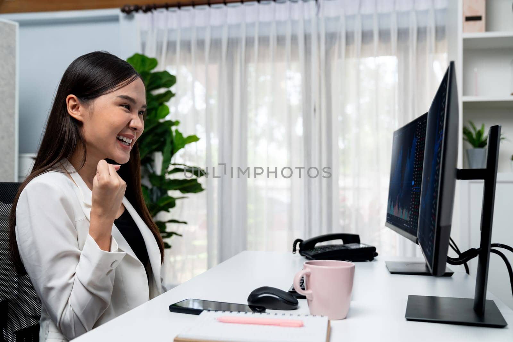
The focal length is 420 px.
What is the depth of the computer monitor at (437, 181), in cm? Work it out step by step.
Edges: (449, 63), (432, 275)
True span parallel to the image plane ≈ 28.6 cm
Span in the image = √((449 - 432)² + (275 - 63)²) = 213 px
Depth = focal length × true span / span in the image = 420 × 28.6 / 213 = 56.4 cm
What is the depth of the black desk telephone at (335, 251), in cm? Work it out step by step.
Edges: (292, 245), (376, 250)
True span parallel to the image plane ≈ 27.4 cm
Span in the image = √((376 - 292)² + (250 - 245)²) = 84 px
Depth = focal length × true span / span in the image = 420 × 27.4 / 84 = 137.0 cm
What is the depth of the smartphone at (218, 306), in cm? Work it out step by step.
Edges: (170, 304), (264, 311)
True span parallel to the image plane ≈ 17.0 cm
Span in the image = √((264 - 170)² + (311 - 304)²) = 94 px
Depth = focal length × true span / span in the image = 420 × 17.0 / 94 = 76.0 cm
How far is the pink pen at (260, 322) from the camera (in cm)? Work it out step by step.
Edges: (216, 318), (303, 323)
True span parallel to the image plane ≈ 13.1 cm
Span in the image = √((303 - 216)² + (323 - 318)²) = 87 px
Depth = focal length × true span / span in the image = 420 × 13.1 / 87 = 63.2 cm
